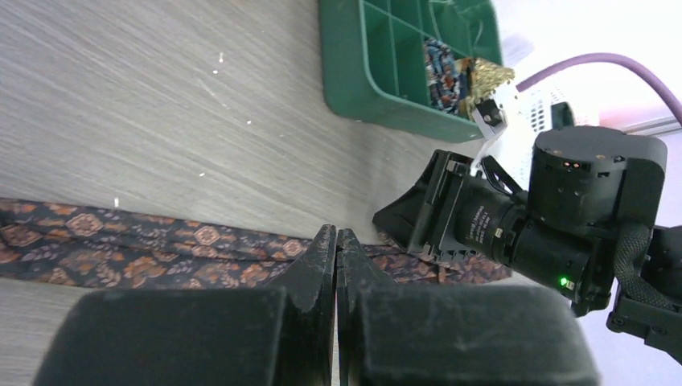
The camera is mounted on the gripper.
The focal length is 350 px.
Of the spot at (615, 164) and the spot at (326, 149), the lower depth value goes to the spot at (615, 164).
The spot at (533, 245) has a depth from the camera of 9.8 inches.
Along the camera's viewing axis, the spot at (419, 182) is 12.9 inches out.
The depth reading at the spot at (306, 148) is 15.0 inches.
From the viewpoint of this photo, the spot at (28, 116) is 9.4 inches away.
